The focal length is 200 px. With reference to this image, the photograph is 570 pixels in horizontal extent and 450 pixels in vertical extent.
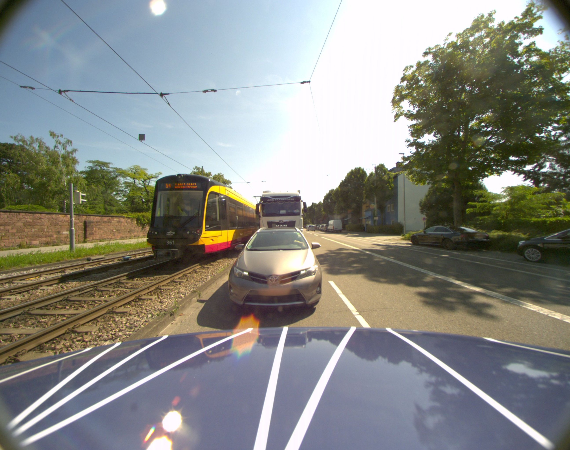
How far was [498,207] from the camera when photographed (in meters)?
15.6

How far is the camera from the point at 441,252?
38.1 ft

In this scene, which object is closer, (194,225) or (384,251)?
(194,225)

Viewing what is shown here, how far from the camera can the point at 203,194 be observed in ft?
26.2

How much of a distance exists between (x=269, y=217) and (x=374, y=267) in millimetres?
5826

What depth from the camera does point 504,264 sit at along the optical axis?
321 inches

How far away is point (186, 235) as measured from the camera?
20.4ft

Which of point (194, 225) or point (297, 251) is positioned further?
point (194, 225)

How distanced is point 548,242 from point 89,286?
15499 mm

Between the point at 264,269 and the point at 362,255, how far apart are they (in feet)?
25.9

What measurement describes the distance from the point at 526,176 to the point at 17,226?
44415mm

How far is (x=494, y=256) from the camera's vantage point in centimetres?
1014

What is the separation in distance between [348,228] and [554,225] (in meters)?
32.6

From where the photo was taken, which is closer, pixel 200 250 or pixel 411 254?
pixel 200 250

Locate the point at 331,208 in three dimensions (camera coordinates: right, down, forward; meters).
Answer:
(14.10, -5.72, 62.67)

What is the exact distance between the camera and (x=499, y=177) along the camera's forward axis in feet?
47.4

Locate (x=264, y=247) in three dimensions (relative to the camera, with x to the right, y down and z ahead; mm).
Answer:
(-654, 617, 6140)

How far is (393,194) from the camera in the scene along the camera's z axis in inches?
1198

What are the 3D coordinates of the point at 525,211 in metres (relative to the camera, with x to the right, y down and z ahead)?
(18.61, -1.20, 15.53)

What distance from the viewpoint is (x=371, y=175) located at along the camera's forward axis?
32.7m

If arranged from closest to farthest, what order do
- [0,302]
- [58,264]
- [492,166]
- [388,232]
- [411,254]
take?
[0,302]
[58,264]
[411,254]
[492,166]
[388,232]

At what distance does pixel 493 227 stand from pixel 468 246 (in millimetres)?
8056

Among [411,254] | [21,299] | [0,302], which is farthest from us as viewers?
[411,254]
